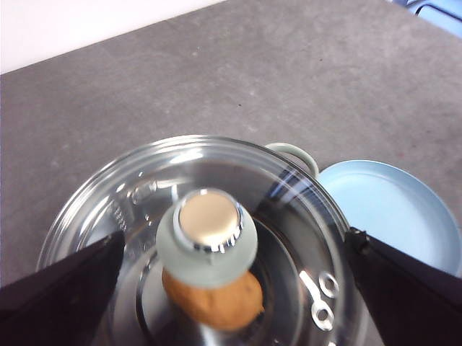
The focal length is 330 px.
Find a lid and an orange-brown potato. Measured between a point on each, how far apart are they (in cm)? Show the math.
Lid: pixel (313, 306), depth ≈ 27.1 cm
Orange-brown potato: pixel (227, 308), depth ≈ 27.2 cm
Gap across the image ≈ 7.1 cm
Depth gap = 27.2 − 27.1 = 0.1 cm
Total distance = √(gap across the image² + depth gap²) = √(7.1² + 0.1²) = 7.1 cm
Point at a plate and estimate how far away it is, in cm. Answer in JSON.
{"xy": [382, 201], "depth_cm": 46.7}
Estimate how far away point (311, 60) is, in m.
0.669
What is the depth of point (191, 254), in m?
0.212
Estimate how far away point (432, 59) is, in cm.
71.0
